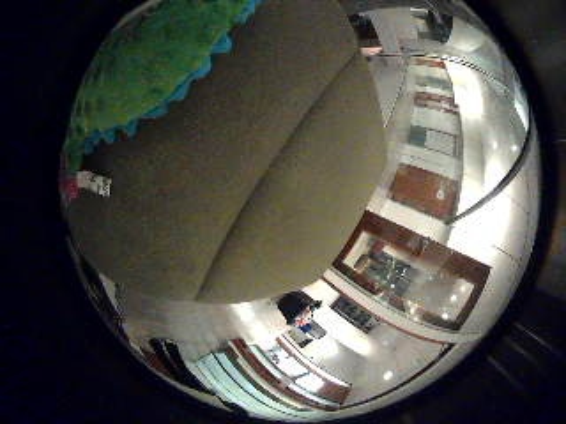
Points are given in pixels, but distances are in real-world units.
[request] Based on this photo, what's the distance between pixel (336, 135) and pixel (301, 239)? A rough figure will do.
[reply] around 0.24 m
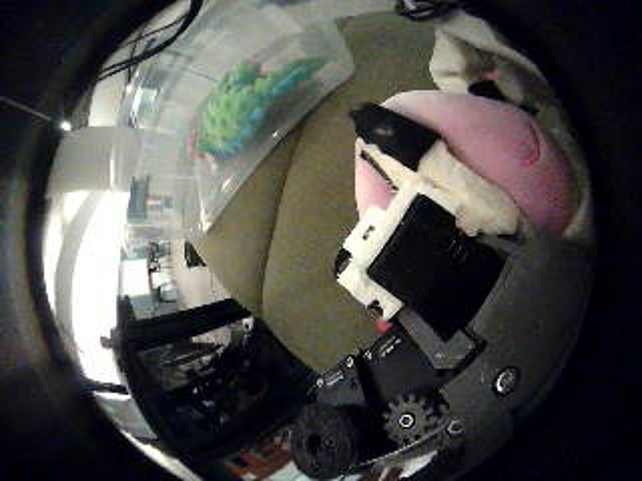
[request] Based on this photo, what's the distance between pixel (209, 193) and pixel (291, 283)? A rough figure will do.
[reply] around 0.18 m
